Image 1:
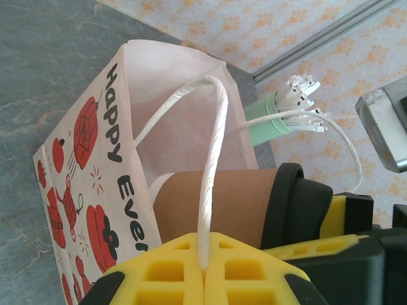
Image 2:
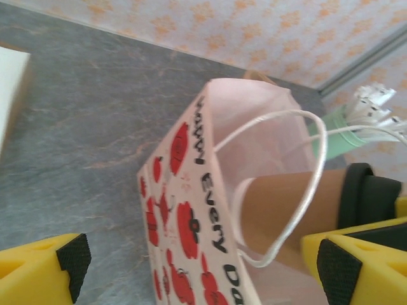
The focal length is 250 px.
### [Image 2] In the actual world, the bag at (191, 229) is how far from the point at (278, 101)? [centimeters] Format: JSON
{"value_cm": 17.2}

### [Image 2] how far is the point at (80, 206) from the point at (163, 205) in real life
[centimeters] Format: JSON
{"value_cm": 15.0}

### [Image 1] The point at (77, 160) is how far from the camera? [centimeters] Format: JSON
{"value_cm": 20.9}

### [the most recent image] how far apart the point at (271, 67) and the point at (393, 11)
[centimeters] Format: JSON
{"value_cm": 32.2}

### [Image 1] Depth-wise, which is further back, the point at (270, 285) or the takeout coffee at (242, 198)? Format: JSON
{"value": "takeout coffee at (242, 198)"}

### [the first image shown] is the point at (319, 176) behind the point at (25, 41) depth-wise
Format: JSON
{"value": true}

